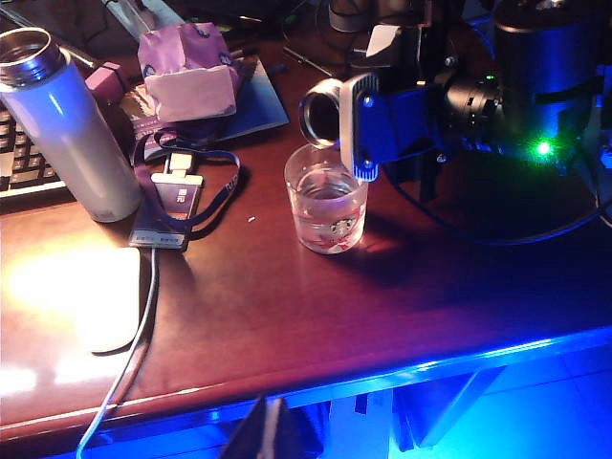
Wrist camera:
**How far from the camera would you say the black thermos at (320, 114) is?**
35cm

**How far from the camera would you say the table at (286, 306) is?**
42cm

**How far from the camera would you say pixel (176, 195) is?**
50cm

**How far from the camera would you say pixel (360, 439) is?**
90cm

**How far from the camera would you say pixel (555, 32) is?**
25cm

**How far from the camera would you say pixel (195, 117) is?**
53cm

